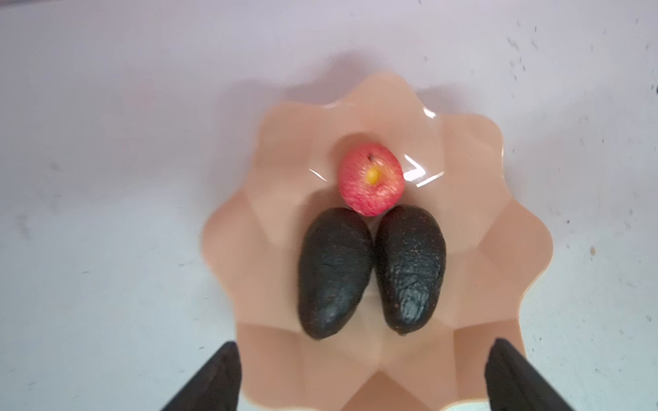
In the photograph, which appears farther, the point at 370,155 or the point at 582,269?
the point at 582,269

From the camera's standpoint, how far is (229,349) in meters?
0.098

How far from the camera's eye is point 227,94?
33.0cm

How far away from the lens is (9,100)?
12.69 inches

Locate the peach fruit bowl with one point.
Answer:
(524,243)

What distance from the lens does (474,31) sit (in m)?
0.353

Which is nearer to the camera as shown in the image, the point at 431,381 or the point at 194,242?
the point at 431,381

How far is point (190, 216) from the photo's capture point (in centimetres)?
30.8

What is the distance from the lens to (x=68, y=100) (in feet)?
1.063

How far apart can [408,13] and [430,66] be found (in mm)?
67

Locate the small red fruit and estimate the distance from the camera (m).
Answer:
(371, 179), 0.267 m

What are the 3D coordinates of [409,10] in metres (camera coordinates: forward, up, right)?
(0.355, 0.211, 0.094)

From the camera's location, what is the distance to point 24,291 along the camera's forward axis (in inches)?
11.59

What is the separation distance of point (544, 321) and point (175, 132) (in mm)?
385

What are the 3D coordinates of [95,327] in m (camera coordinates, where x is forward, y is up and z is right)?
(0.291, -0.089, -0.183)

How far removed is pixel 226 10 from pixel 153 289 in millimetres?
266

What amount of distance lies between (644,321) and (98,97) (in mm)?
560

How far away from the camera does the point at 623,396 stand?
29.0cm
